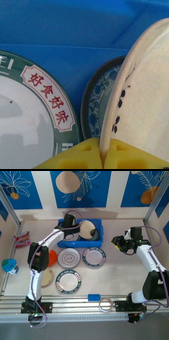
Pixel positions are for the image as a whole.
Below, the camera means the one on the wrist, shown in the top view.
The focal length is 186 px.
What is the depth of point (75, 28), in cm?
19.2
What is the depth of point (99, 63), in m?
0.241
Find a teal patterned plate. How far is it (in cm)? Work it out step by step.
Position in the image: (92, 104)
Endpoints: (84, 138), (109, 60)
Size in the image = √((109 − 84)² + (138 − 60)²) = 82 px
True size ≈ 9.4 cm
Depth = focal length × true size / size in the image = 186 × 9.4 / 82 = 21.3 cm
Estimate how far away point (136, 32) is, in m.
0.222
